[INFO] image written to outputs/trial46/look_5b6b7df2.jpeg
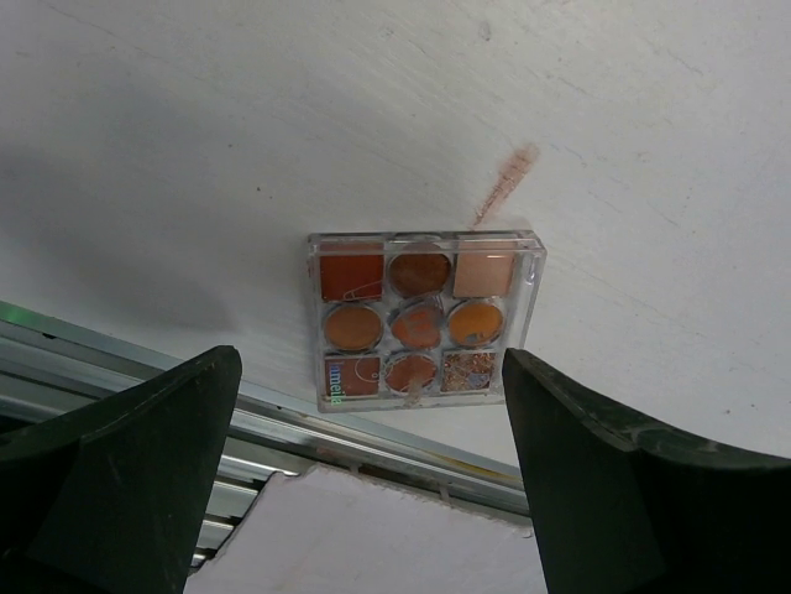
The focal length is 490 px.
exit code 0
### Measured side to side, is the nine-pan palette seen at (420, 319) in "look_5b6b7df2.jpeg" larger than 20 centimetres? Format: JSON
{"result": false}

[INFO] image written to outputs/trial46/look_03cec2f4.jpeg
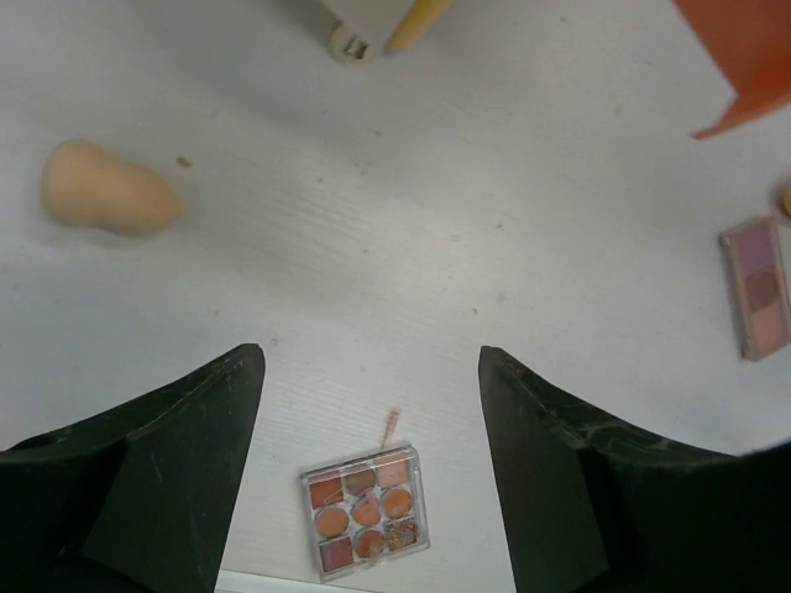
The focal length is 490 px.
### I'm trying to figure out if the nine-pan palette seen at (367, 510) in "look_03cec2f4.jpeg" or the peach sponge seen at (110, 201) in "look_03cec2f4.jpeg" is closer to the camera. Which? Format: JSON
{"result": "peach sponge"}

